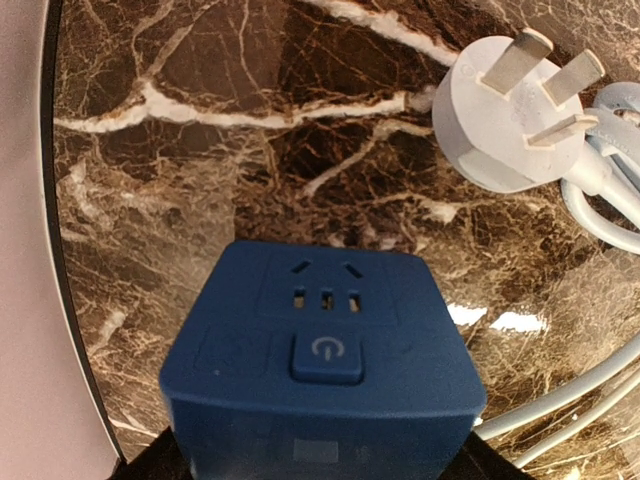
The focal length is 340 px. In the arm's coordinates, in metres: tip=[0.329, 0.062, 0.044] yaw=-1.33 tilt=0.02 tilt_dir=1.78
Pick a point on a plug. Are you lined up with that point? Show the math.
Plug: at (318, 362)
Where the gripper would land: (321, 354)
Offset right in the image ≈ 0.001 m
Offset up in the image ≈ 0.046 m (measured parallel to the ground, though from here the point appears below the landing spot)
Image right, in the arm's axes = (cos(yaw), sin(yaw)) = (cos(-1.33), sin(-1.33)) = (0.238, -0.971)
Image up, in the arm's axes = (-sin(yaw), cos(yaw)) = (0.971, 0.238)
Move = offset right · image right + offset up · image up = 0.001 · (0.238, -0.971) + 0.046 · (0.971, 0.238) = (0.045, 0.010) m
Target = tip + move = (0.329, 0.062) + (0.045, 0.010) = (0.374, 0.072) m
Length of the move = √(0.045² + 0.010²) = 0.046 m
Lined up (within 0.02 m)? 0.046 ≥ 0.02, so no
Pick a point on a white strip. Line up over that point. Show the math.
White strip: at (385, 24)
Where the gripper would land: (321, 354)
Offset right in the image ≈ 0.019 m
Offset up in the image ≈ 0.107 m
Image right, in the arm's axes = (cos(yaw), sin(yaw)) = (cos(-1.33), sin(-1.33)) = (0.238, -0.971)
Image up, in the arm's axes = (-sin(yaw), cos(yaw)) = (0.971, 0.238)
Move = offset right · image right + offset up · image up = 0.019 · (0.238, -0.971) + 0.107 · (0.971, 0.238) = (0.108, 0.007) m
Target = tip + move = (0.329, 0.062) + (0.108, 0.007) = (0.437, 0.069) m
Length of the move = √(0.108² + 0.007²) = 0.108 m
Lined up to begin with (within 0.02 m)? 0.108 ≥ 0.02, so no
